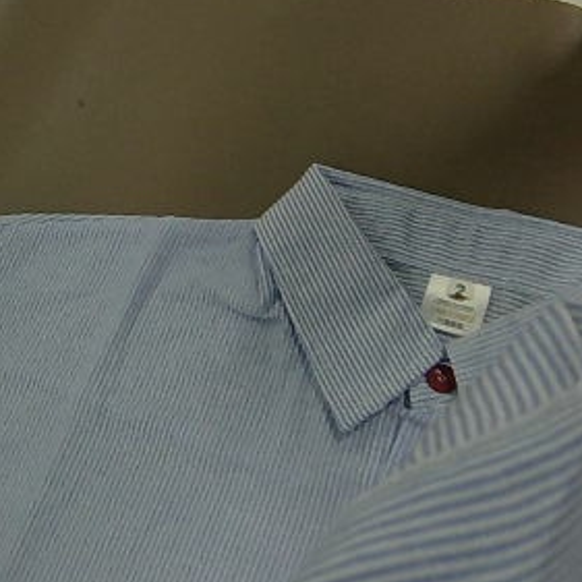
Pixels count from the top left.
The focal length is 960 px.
Would you mind estimating how wide the small white neck label is? I need it in metres.

Around 0.025 meters.

Checking: how far is the striped shirt @ (13, 462) from my camera right now? I need it in metres.

Around 0.436 meters.

Depth estimate for the small white neck label, please. I need it in metres.

Around 0.411 meters.

